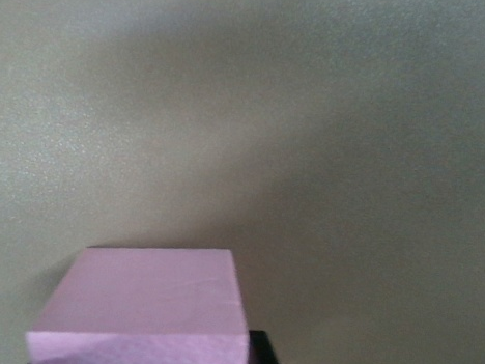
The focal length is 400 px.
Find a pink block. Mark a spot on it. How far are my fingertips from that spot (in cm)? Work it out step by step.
Where the fingertips would meet: pixel (160, 358), depth: about 16.4 cm
Pink block: pixel (139, 339), depth: about 10.7 cm
Ahead = object depth - fingertip depth = 10.7 - 16.4 = -5.7 cm
Right of the fingertips: about -0.2 cm
Down from the fingertips: about -2.7 cm
Straight-line distance = sqrt(ahead^2 + right^2 + down^2) = sqrt((-5.7)^2 + (-0.2)^2 + (-2.7)^2) = 6.3 cm
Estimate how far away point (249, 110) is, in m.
0.148
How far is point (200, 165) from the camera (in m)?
0.154
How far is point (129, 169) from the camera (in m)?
0.154
